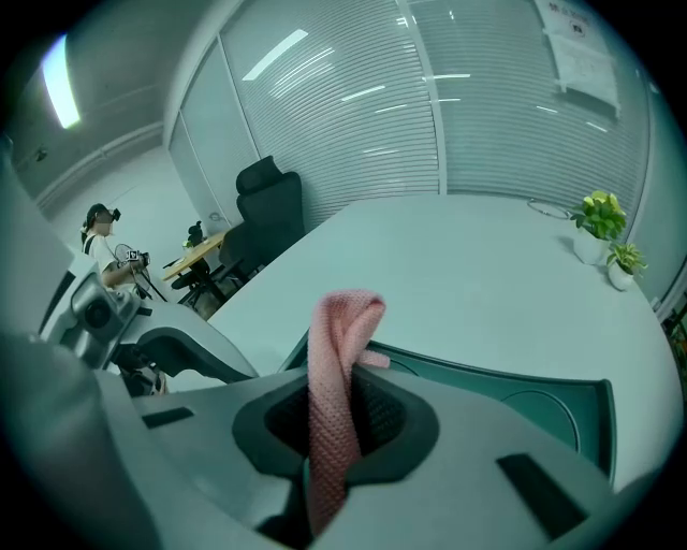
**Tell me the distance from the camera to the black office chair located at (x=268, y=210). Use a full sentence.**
The distance between the lens and the black office chair located at (x=268, y=210) is 91.0 centimetres.

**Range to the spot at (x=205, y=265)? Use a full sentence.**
The spot at (x=205, y=265) has a depth from the camera of 162.4 centimetres.

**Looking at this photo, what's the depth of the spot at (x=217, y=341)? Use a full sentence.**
In this image, the depth of the spot at (x=217, y=341) is roughly 9.4 centimetres.

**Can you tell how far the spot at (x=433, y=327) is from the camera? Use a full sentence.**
The spot at (x=433, y=327) appears at a camera distance of 17.3 centimetres.

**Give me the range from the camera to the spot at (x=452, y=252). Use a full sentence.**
The spot at (x=452, y=252) appears at a camera distance of 26.9 centimetres.

